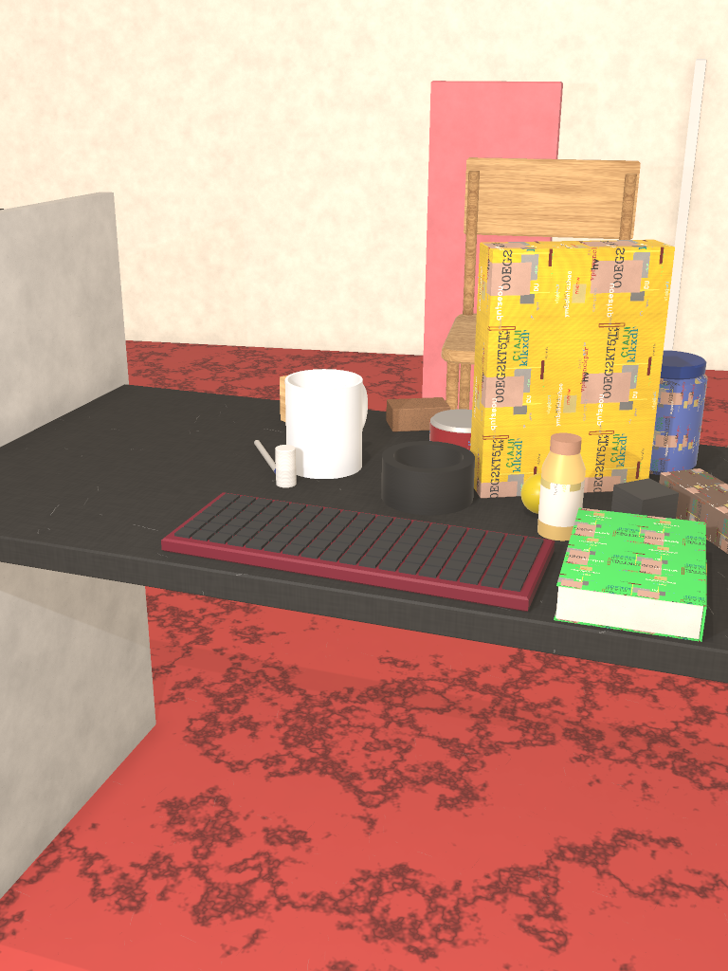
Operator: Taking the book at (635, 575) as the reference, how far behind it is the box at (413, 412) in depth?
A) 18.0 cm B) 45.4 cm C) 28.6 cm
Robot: B
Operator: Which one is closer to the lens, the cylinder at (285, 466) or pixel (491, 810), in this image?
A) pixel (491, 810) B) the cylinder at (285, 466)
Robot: B
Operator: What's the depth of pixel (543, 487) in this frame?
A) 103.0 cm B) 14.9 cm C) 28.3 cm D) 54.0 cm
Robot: A
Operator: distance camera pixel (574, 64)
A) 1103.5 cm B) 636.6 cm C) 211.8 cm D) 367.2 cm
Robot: D
